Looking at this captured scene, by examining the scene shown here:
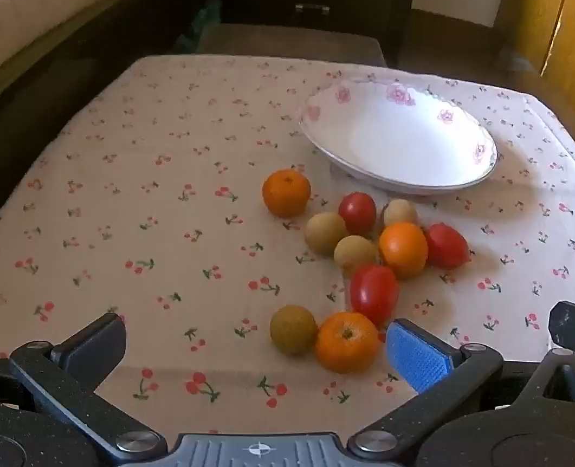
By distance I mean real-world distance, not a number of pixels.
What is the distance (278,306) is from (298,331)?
0.033 meters

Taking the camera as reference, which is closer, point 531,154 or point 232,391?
point 232,391

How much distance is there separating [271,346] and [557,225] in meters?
0.283

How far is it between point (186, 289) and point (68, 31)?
1.198 ft

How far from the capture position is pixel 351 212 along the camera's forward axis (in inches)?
10.88

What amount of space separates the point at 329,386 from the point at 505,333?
12.6cm

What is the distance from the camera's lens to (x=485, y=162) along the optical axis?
32.1 cm

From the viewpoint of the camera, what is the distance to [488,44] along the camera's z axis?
52.20 inches

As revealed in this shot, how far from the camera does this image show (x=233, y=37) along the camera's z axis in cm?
57.1

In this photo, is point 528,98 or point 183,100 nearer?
point 183,100

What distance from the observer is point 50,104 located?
34.7 cm

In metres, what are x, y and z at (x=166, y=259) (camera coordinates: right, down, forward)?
(-0.078, 0.017, 0.255)

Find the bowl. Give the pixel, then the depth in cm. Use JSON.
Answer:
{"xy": [472, 182], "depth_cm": 28.6}

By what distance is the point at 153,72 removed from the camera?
46.2cm

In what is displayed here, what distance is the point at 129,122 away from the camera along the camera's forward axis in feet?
1.198

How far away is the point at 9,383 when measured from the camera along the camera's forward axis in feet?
0.247

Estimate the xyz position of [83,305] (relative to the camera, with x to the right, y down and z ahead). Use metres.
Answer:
(-0.122, 0.044, 0.220)

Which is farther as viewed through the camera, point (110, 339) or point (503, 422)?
point (110, 339)
